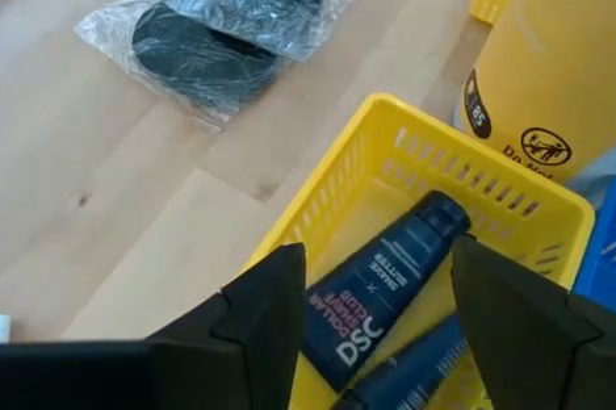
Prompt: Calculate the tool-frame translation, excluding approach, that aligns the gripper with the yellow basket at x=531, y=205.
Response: Right 3.1 inches, down 0.9 inches.

